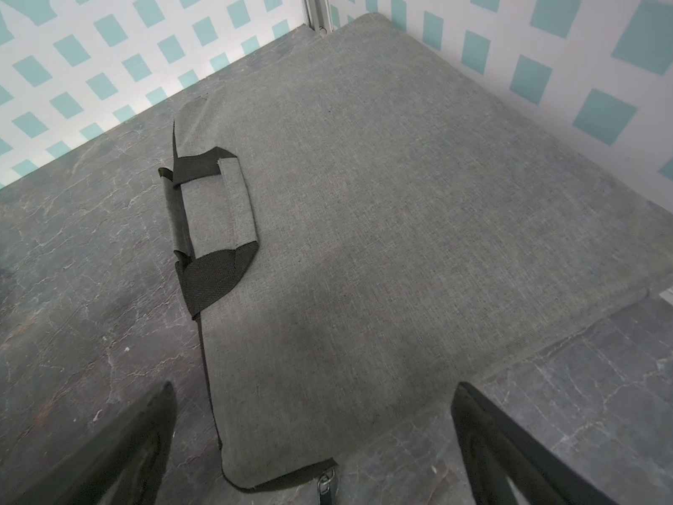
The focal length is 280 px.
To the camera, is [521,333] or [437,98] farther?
[437,98]

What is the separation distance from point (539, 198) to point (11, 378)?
46.0cm

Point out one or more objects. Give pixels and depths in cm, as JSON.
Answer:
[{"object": "laptop bag", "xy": [398, 219], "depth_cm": 20.5}]

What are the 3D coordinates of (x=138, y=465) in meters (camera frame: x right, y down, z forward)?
(-0.057, 0.057, 0.078)

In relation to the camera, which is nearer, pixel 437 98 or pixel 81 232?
pixel 437 98

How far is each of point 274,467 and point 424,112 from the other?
0.275m

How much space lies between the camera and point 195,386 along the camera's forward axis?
0.210 metres

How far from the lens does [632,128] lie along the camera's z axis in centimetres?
19.4

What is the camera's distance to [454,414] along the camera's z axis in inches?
3.99

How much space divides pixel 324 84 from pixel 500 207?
0.746 ft

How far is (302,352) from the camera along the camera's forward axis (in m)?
0.172

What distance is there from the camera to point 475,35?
0.830 feet

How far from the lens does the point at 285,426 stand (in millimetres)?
155

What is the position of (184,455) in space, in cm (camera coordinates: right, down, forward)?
(-10.6, 13.0, 18.9)

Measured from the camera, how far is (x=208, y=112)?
0.343 m

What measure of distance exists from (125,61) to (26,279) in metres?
0.335

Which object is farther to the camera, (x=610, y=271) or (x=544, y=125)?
(x=544, y=125)

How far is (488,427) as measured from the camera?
0.081 meters
